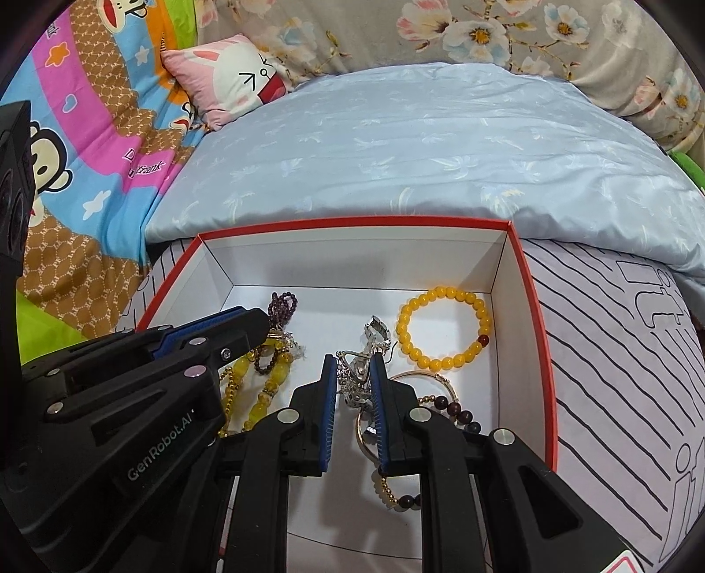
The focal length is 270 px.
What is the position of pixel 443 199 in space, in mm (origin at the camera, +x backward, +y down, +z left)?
(-205, -79, -73)

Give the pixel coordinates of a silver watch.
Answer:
[366,353]

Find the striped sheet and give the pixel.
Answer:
[617, 375]

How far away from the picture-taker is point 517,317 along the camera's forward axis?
123 millimetres

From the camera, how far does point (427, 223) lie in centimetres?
15.1

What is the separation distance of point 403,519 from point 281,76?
1110mm

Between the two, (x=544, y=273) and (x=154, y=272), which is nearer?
(x=544, y=273)

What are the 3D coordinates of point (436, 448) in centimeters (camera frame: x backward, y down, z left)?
(-6.3, 4.1, -2.2)

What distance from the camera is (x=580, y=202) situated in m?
0.182

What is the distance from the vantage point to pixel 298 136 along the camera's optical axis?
366mm

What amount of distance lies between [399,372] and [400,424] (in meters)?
0.086

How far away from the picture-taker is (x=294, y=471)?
0.211ft

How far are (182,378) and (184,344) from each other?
35 mm

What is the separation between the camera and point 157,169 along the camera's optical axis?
36.4 centimetres

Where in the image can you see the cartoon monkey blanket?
[88, 132]

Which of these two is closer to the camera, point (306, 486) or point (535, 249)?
point (306, 486)

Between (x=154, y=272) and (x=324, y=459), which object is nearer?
(x=324, y=459)

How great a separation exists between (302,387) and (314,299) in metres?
0.120

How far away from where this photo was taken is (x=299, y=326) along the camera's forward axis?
0.197 m

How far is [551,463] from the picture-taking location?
0.202ft
